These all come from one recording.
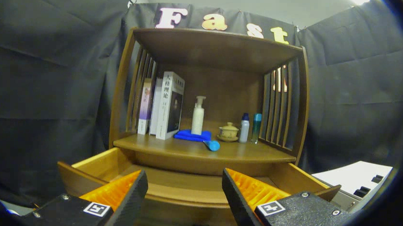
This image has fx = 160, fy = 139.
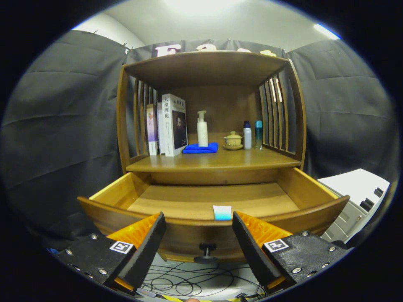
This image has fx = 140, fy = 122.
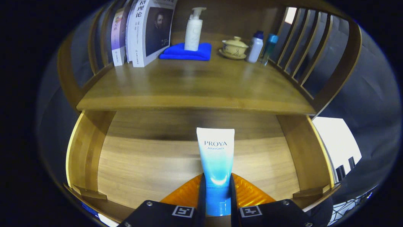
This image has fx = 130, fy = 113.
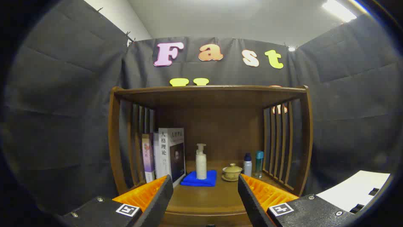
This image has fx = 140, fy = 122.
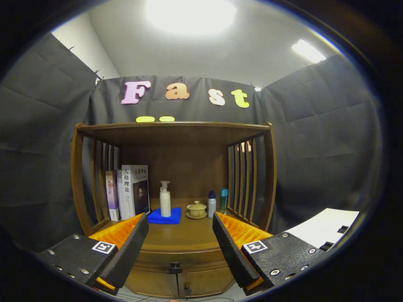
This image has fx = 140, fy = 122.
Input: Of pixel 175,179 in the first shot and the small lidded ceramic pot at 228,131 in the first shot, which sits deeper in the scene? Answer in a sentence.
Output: Between pixel 175,179 in the first shot and the small lidded ceramic pot at 228,131 in the first shot, the object deeper in the scene is the small lidded ceramic pot at 228,131 in the first shot.
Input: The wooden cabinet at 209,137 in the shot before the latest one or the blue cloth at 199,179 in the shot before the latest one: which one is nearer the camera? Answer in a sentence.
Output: Looking at the wooden cabinet at 209,137 in the shot before the latest one and the blue cloth at 199,179 in the shot before the latest one, what sits nearer the lens is the blue cloth.
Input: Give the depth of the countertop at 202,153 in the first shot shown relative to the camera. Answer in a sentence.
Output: The distance from the camera to the countertop at 202,153 in the first shot shown is 41.3 centimeters.
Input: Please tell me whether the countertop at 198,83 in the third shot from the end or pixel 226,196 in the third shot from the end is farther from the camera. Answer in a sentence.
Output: Of the countertop at 198,83 in the third shot from the end and pixel 226,196 in the third shot from the end, the more distant from the viewpoint is the countertop at 198,83 in the third shot from the end.
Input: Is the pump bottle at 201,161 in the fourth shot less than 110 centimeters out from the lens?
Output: Yes
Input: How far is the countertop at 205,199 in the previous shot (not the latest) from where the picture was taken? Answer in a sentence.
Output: The countertop at 205,199 in the previous shot (not the latest) lies at roughly 36.7 centimeters from the camera.
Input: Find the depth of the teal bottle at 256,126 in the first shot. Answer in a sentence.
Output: The depth of the teal bottle at 256,126 in the first shot is 63.8 centimeters.
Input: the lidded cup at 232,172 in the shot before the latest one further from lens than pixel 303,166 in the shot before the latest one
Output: Yes
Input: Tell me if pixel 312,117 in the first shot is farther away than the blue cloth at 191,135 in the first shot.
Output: Yes
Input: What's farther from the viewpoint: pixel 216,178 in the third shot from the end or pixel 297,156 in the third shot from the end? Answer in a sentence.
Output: Of pixel 216,178 in the third shot from the end and pixel 297,156 in the third shot from the end, the more remote from the camera is pixel 297,156 in the third shot from the end.
